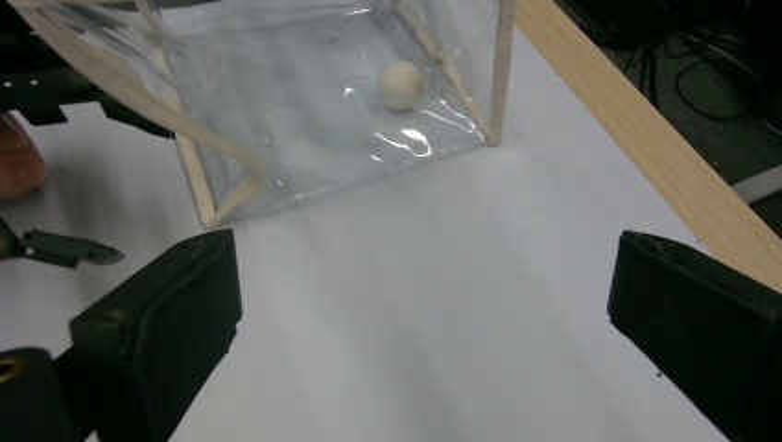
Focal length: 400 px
Operator: Test: the smooth cream ball width greater than 2 cm? Reply YES or NO.
Robot: YES
Operator: Along the viewing direction, how far away is the smooth cream ball?
Robot: 36.8 cm
